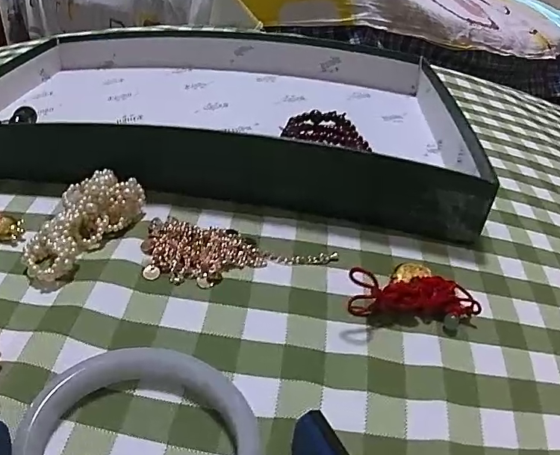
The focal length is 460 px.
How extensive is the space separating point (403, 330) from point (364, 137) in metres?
0.157

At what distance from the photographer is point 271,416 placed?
0.416 ft

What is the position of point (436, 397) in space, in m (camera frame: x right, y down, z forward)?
(0.055, 0.052, 0.139)

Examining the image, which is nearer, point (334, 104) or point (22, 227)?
point (22, 227)

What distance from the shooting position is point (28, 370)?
12.5cm

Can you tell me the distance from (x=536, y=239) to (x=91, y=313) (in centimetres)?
22.6

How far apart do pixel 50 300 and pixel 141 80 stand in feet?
0.823

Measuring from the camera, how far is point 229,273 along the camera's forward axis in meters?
0.176

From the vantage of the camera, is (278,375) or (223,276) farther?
(223,276)

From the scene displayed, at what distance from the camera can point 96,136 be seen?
0.198 m

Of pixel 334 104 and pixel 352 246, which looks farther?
pixel 334 104

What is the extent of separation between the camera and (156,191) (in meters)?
0.217

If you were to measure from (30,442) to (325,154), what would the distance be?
157 millimetres

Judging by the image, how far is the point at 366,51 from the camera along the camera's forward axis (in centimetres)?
36.2

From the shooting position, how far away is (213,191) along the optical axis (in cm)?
21.4

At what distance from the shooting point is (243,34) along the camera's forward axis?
0.366 metres

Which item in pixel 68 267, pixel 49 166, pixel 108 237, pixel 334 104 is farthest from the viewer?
pixel 334 104

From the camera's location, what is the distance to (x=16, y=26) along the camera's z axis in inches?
78.36

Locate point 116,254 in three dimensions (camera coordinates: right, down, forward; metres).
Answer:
(-0.066, 0.010, 0.176)

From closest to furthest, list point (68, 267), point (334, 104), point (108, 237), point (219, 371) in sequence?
point (219, 371)
point (68, 267)
point (108, 237)
point (334, 104)

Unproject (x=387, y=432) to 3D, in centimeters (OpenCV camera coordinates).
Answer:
(3.5, 5.9, 12.7)

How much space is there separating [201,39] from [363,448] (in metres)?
0.345

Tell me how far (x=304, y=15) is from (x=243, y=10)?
0.350 feet
